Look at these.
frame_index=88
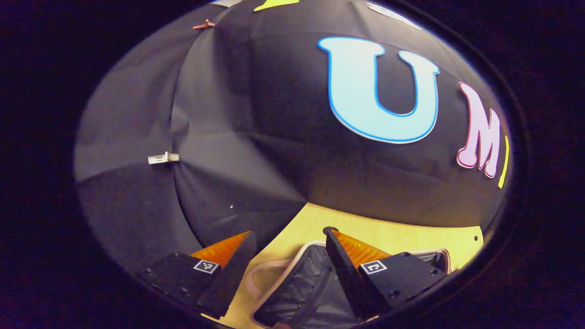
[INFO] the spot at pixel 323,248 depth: 29.6cm
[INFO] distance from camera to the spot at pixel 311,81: 30.0cm
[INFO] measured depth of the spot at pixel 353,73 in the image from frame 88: 24.8cm
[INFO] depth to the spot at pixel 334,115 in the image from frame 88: 32.8cm
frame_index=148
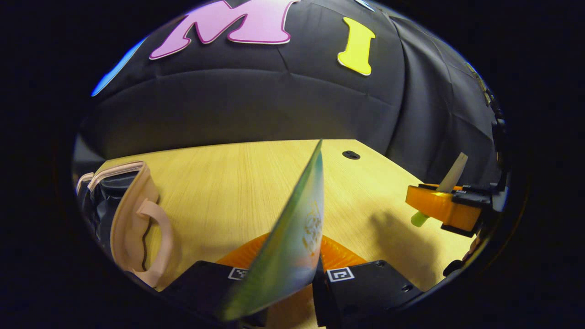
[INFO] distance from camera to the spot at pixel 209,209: 19.9cm
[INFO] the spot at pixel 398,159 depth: 59.8cm
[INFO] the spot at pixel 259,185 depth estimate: 26.9cm
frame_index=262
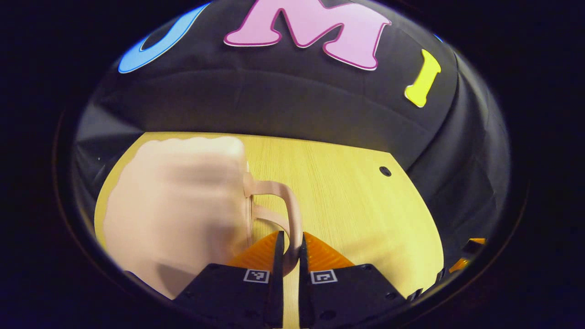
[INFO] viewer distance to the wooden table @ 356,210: 36.1cm
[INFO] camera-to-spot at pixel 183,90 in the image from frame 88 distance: 32.7cm
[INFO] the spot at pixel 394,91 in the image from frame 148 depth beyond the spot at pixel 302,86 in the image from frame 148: 8.3cm
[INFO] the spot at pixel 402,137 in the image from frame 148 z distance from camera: 55.3cm
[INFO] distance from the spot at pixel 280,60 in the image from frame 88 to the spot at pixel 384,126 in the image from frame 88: 33.9cm
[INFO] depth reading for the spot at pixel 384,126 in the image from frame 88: 28.2cm
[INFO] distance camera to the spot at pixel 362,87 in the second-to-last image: 38.9cm
